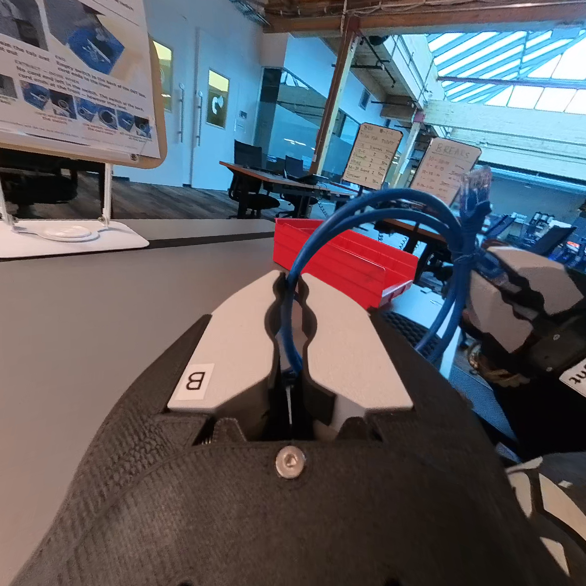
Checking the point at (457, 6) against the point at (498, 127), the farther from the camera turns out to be the point at (498, 127).
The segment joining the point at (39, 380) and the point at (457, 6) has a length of 508 centimeters.
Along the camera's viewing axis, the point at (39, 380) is 22 centimeters out.
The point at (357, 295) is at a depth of 47 centimeters.
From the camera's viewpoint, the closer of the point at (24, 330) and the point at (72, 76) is the point at (24, 330).
